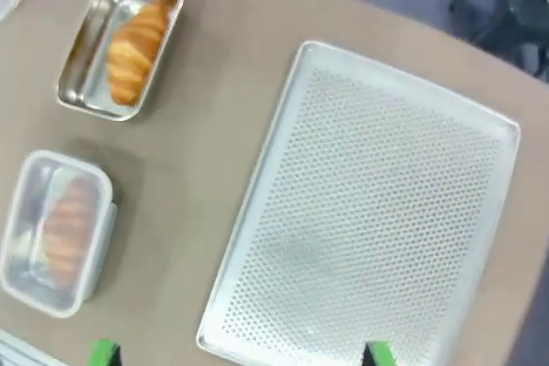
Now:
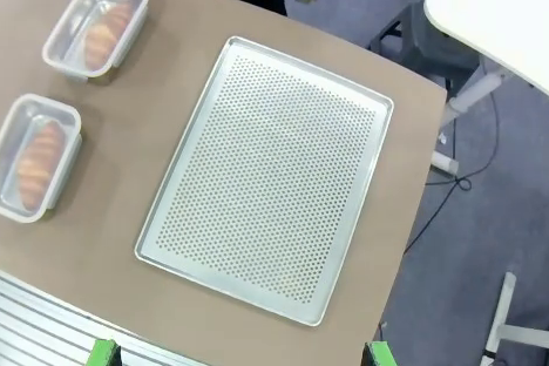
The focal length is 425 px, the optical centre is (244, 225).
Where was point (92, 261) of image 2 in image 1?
[146, 348]
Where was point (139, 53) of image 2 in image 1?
[179, 72]
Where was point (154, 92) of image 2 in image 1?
[205, 127]
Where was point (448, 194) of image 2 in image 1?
hidden
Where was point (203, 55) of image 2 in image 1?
[267, 70]
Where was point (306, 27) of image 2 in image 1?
[403, 21]
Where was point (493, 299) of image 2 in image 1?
out of view
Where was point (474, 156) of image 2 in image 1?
out of view
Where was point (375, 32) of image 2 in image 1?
out of view
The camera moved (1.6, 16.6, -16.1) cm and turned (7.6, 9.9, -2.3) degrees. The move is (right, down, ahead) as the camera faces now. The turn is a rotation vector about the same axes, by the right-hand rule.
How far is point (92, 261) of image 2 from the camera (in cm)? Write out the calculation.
Same point in image 1: (146, 348)
Lens distortion: too large to triangulate
Depth by eye: about 63.6 cm
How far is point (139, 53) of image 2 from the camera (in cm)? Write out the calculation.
Same point in image 1: (179, 72)
Lens distortion: too large to triangulate
Depth by eye: about 68.1 cm
